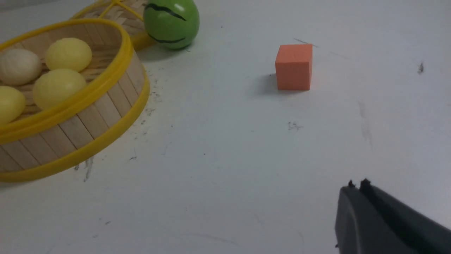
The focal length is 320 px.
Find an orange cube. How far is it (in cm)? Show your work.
Location: (295, 55)
Endpoints: (293, 90), (294, 44)
Size in the image = √((294 - 293)² + (90 - 44)²) = 46 px
Physical size ≈ 4.7 cm
Distance from the camera = focal length · physical size / size in the image = 320 · 4.7 / 46 = 32.7 cm
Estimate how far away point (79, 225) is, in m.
0.273
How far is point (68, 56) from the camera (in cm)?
38.3
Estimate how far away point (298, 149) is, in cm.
28.3
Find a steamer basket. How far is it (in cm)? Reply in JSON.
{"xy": [55, 137], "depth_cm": 30.1}
